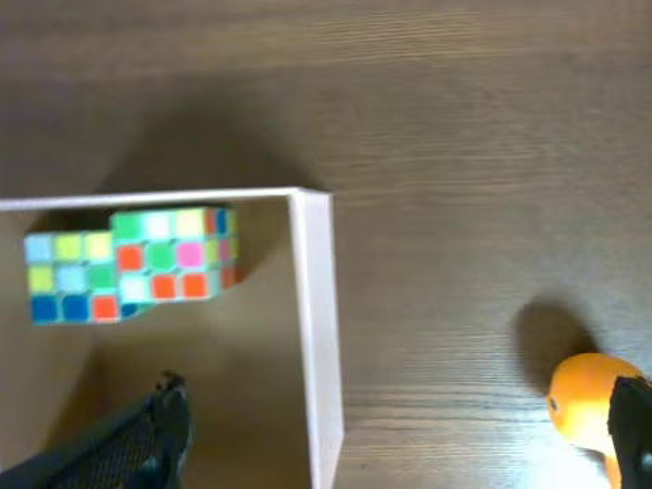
If the multicoloured cube at (174, 243) is the target, which direction of camera turn would worsen the aim, right or left?
Answer:
Right
If the left and right halves of the photo were swapped, would the colour cube at (69, 257) end up in the left half?
Answer:
No
Which way should the wrist camera pan, right or left, to push the multicoloured cube at (174, 243) out of the image soonest?
Answer:
Right
Suppose the colour cube at (69, 257) gets nudged to the right in the picture; would it end up more centred?
Answer:
Yes
